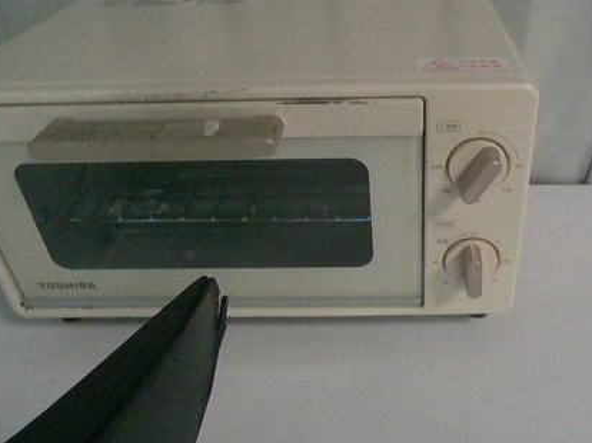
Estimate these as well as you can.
1. How far apart are the jaw tips and the handle at [69, 139]? In metres, please.
0.262
